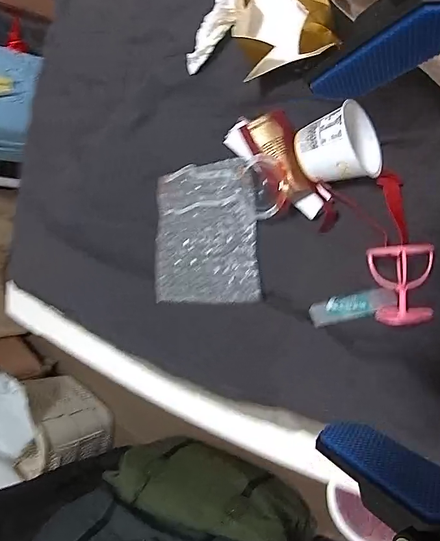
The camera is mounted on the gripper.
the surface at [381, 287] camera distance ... 12.8 inches
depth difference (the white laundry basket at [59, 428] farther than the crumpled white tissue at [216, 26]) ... 27.3 inches
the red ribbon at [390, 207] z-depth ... 12.7 inches
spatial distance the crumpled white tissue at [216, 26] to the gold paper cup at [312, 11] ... 4.6 inches
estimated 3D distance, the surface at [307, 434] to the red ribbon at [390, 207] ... 9.4 inches
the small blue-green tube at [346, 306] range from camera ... 13.5 inches
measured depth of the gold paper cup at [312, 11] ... 13.2 inches
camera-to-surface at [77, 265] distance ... 21.5 inches
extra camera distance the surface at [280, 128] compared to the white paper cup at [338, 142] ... 2.4 inches
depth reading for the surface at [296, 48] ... 13.4 inches
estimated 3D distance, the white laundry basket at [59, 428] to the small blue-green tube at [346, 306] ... 41.7 inches
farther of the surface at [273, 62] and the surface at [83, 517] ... the surface at [83, 517]
